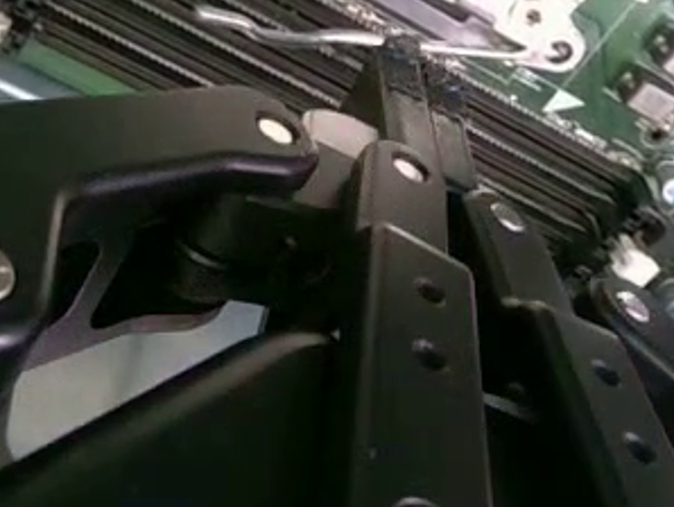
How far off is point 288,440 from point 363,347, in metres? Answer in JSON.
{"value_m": 0.010}
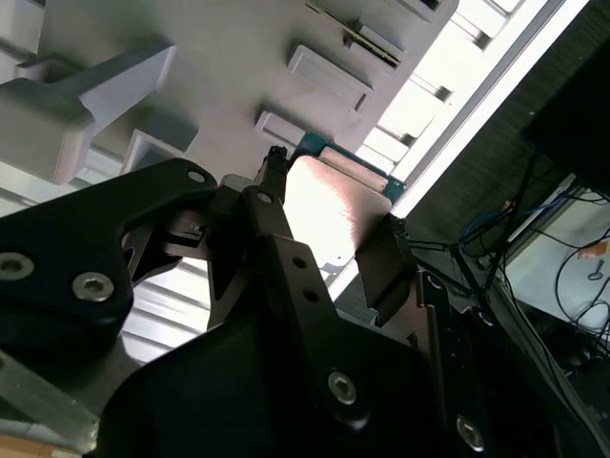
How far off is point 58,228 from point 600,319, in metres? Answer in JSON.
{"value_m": 1.842}
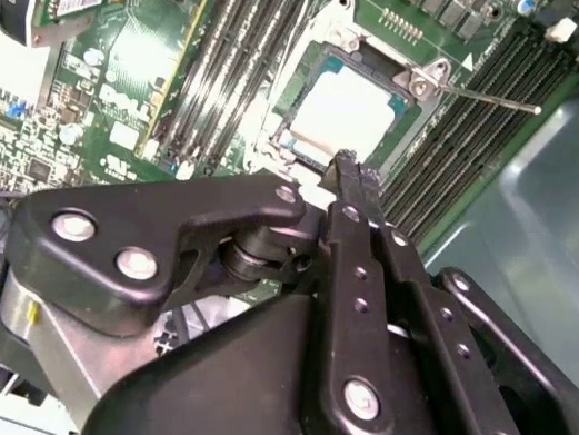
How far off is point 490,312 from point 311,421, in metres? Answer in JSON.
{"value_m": 0.067}
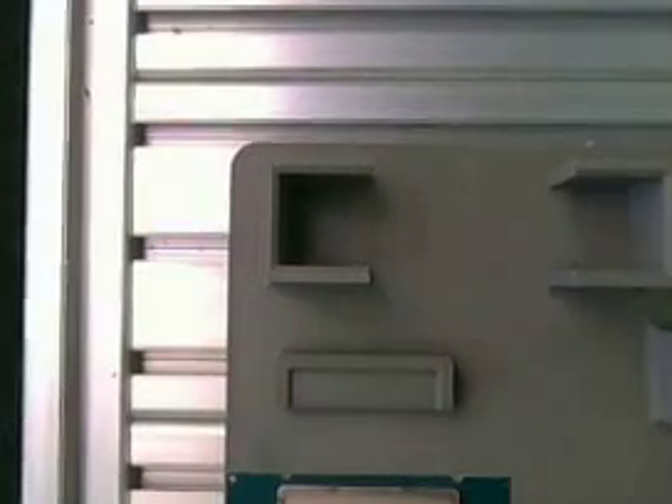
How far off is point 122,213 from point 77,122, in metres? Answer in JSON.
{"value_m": 0.036}
